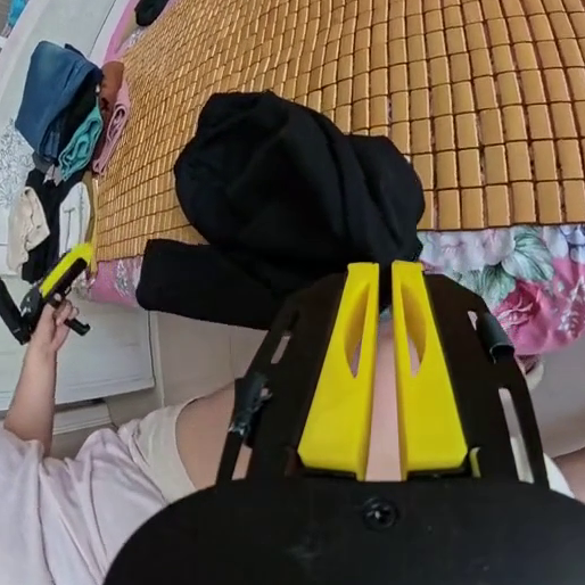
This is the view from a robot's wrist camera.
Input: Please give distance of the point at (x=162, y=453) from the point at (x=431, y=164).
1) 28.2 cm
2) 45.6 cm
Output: 2
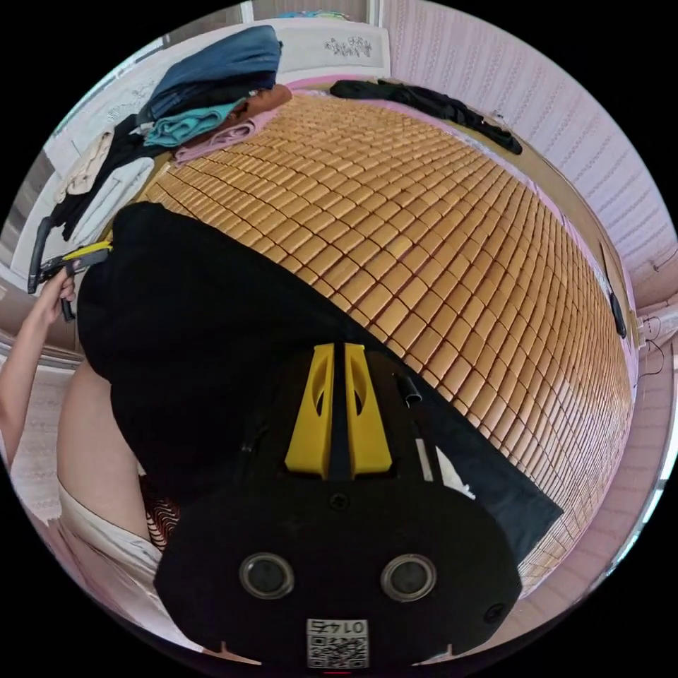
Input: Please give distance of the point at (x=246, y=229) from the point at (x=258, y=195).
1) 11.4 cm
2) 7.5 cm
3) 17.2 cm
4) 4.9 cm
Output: 2
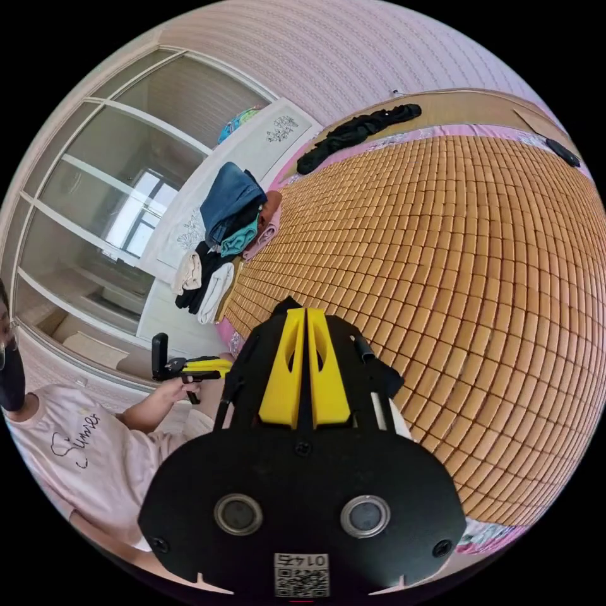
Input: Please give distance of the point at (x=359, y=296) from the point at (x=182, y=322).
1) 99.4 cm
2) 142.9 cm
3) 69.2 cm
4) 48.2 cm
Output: 2
